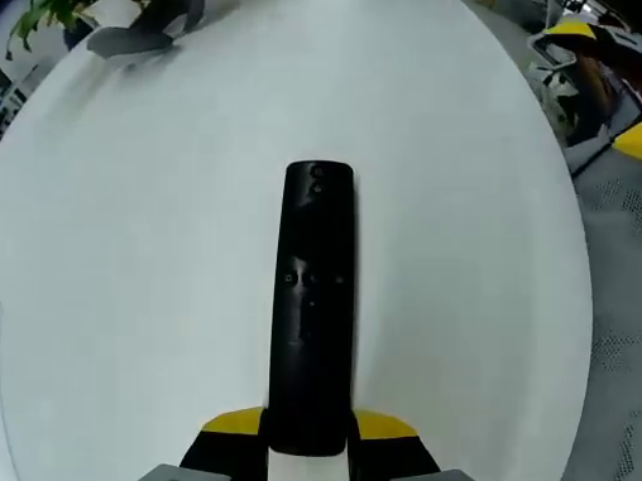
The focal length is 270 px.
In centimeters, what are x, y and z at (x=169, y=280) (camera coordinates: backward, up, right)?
(-13.4, -2.1, -8.6)

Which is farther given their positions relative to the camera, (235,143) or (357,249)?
(235,143)

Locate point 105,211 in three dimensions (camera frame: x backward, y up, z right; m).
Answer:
(-0.151, 0.028, -0.159)

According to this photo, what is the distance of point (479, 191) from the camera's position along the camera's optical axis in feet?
0.508

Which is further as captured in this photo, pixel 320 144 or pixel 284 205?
pixel 320 144

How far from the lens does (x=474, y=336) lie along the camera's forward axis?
4.87 inches

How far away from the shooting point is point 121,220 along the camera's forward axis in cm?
14.8

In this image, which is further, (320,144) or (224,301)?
(320,144)

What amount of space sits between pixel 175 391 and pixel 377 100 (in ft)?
0.770

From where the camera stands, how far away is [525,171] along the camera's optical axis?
0.165m

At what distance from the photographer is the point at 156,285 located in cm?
13.3

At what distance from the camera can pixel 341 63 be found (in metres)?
0.199

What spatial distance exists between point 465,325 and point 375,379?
0.191 feet

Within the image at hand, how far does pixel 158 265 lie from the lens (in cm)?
13.7

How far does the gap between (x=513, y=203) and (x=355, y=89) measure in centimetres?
14.4

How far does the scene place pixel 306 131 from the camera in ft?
0.551

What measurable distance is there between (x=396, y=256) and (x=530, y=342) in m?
0.108

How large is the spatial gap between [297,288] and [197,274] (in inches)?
2.46

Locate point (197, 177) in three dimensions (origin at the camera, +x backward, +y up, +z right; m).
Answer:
(-0.157, 0.043, -0.079)

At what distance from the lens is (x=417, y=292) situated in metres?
0.132

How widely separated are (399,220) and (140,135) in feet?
0.693
